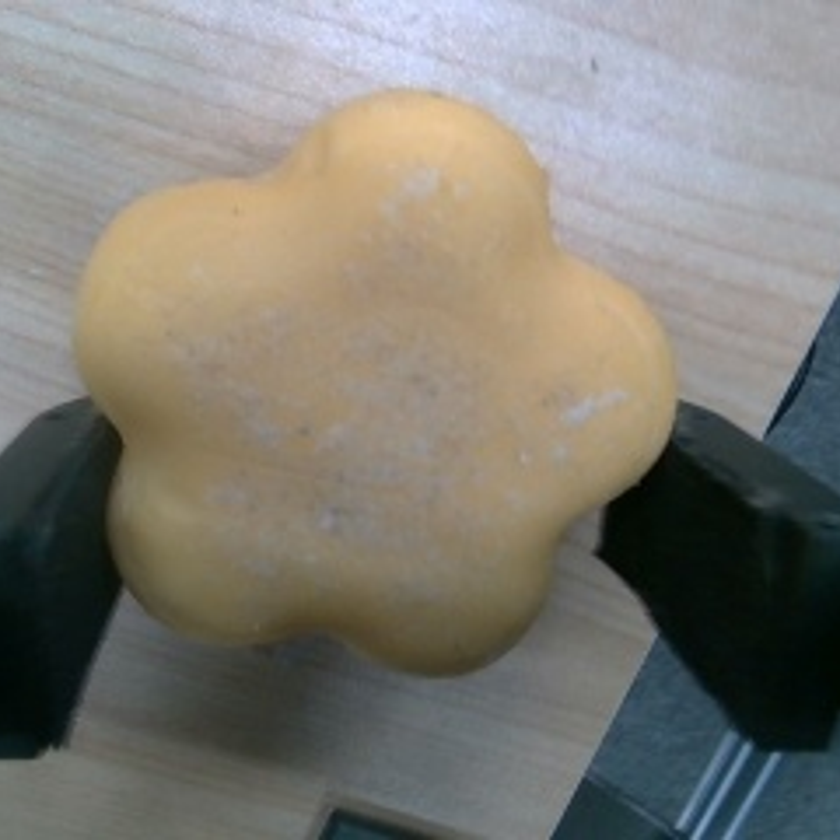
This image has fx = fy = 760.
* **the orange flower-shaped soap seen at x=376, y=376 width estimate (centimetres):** 5
